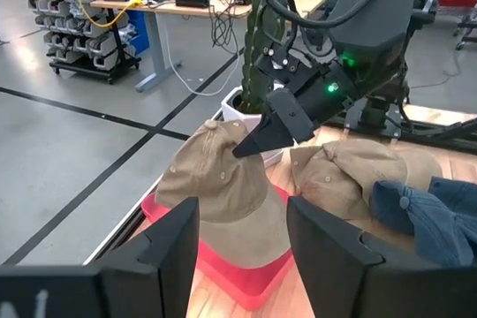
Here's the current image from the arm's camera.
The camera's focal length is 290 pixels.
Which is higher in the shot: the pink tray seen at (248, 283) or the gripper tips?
The gripper tips.

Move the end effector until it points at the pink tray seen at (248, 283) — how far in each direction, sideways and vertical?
Right: 3.4 centimeters; down: 26.9 centimeters.

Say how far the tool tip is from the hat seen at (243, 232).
26.6 centimeters.

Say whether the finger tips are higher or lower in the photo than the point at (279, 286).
Higher.

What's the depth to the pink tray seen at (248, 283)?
43.6 centimeters.

